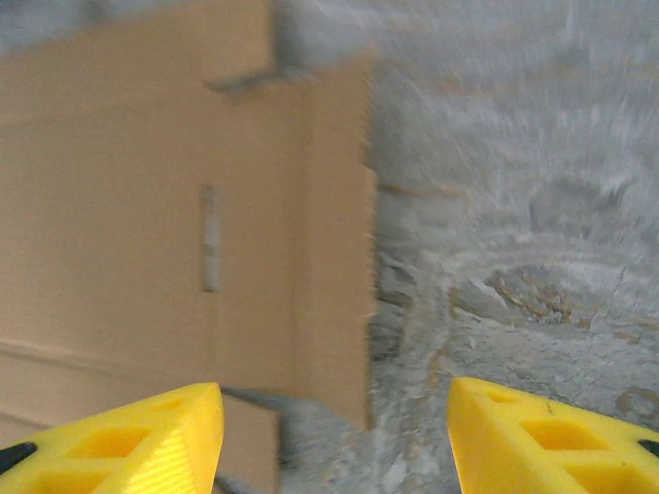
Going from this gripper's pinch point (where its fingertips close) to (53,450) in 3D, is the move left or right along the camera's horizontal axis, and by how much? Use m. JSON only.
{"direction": "left", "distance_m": 0.045}

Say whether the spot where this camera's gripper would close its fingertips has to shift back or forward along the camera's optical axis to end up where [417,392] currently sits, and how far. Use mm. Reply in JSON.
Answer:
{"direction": "forward", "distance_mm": 85}

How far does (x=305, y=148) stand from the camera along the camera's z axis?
0.646 ft

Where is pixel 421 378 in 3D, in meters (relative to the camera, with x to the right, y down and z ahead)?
(0.040, 0.058, 0.178)

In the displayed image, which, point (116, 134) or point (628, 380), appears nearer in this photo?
point (628, 380)

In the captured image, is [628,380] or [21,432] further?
[21,432]

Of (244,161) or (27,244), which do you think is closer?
(244,161)

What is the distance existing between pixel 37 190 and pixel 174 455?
27.9 centimetres

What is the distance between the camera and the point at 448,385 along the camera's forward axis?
0.569 ft

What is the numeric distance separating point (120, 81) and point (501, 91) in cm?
21.6

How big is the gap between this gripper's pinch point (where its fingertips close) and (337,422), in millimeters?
111

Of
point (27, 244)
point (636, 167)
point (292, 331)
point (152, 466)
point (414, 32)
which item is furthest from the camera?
point (27, 244)

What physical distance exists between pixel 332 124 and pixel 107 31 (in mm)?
166

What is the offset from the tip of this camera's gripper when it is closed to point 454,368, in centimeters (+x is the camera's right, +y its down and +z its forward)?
(5.2, 1.7, 7.9)

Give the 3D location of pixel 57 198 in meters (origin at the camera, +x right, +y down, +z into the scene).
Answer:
(-0.182, -0.033, 0.265)

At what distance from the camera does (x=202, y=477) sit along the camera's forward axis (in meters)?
0.082

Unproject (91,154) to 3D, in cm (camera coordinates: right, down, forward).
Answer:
(-15.2, -5.9, 25.3)

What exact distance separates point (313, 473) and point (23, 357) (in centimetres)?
22.8

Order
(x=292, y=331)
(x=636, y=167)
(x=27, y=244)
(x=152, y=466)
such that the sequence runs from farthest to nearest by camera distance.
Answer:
(x=27, y=244) → (x=292, y=331) → (x=636, y=167) → (x=152, y=466)

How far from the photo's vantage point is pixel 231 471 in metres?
0.217

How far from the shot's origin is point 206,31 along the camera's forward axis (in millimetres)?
218

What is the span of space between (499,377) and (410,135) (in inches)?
4.33

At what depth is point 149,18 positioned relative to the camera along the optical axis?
0.763 feet

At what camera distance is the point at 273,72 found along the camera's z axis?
7.99 inches

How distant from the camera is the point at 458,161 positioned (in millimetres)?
170

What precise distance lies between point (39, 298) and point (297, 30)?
0.804 feet

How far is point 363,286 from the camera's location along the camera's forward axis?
7.34 inches
